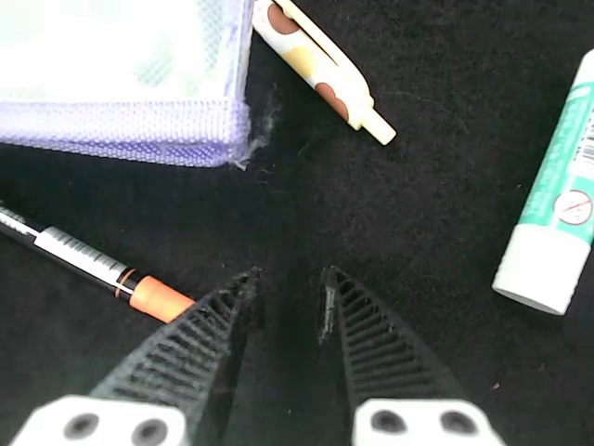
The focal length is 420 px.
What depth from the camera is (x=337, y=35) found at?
0.486ft

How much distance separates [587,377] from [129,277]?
5.99 inches

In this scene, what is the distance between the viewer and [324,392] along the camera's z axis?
140mm

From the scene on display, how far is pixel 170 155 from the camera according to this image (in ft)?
0.384

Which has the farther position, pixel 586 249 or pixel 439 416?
pixel 586 249

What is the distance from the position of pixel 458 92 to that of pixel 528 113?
0.081 ft

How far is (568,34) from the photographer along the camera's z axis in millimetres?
146

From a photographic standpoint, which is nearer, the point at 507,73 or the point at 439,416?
the point at 439,416

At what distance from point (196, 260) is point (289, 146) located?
51mm

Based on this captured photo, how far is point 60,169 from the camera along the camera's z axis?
0.148 m

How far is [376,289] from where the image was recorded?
0.141m

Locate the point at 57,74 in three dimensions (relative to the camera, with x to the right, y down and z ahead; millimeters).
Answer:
(-75, -46, 135)

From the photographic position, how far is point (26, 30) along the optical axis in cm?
13.7

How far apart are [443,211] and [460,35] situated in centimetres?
6.2

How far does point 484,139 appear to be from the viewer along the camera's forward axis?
144 mm

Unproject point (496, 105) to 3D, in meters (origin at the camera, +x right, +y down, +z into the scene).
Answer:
(0.070, -0.039, 0.145)

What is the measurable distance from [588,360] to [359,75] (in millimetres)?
120

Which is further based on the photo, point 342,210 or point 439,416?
point 342,210

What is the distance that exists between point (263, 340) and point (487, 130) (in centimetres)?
10.5

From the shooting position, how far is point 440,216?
143 millimetres

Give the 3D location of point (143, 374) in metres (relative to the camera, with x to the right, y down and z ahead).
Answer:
(-0.032, 0.034, 0.092)
